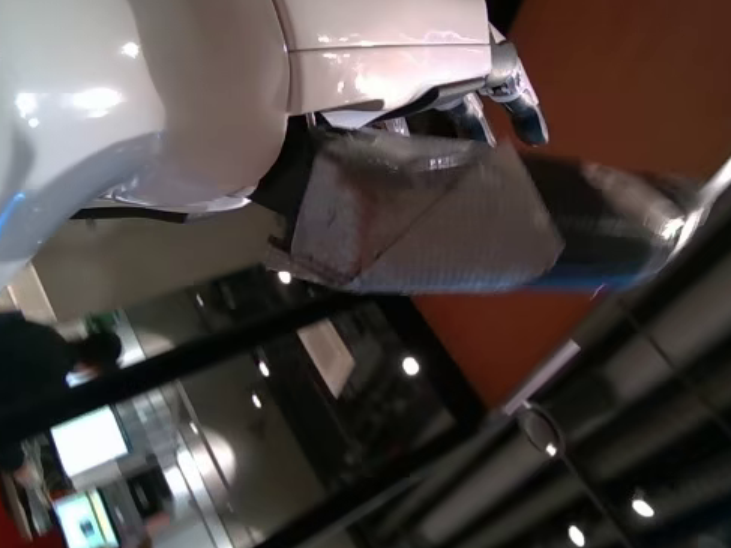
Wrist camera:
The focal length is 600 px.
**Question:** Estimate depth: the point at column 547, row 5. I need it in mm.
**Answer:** 551

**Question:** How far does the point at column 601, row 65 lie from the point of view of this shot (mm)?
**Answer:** 518

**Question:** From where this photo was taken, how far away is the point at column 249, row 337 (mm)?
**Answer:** 879

